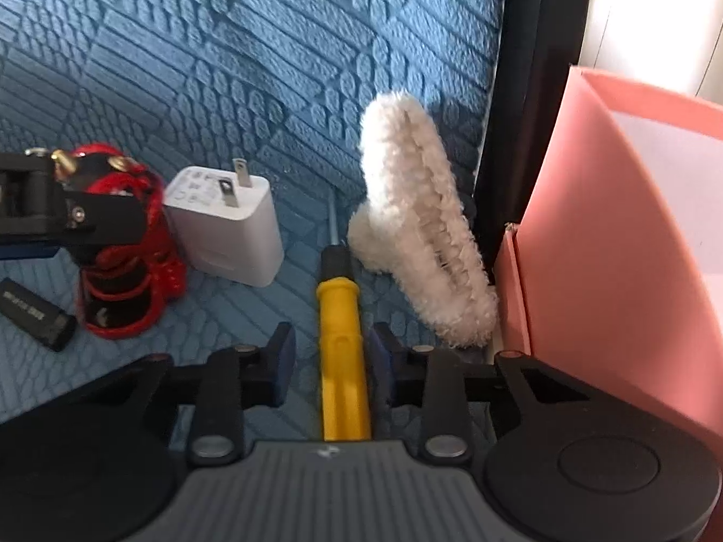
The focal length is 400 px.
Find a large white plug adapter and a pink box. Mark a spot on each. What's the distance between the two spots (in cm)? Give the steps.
Large white plug adapter: pixel (221, 215), depth ≈ 16.5 cm
Pink box: pixel (624, 273), depth ≈ 8.1 cm
Difference in the image plane ≈ 12.2 cm
Depth difference = 16.5 - 8.1 = 8.4 cm
Straight-line distance = √(difference in the image plane² + depth difference²) = √(12.2² + 8.4²) = 14.8 cm
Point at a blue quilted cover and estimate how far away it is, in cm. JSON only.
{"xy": [179, 35], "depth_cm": 16.6}
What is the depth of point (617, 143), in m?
0.084
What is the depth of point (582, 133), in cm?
10.5
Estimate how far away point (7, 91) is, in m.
0.186
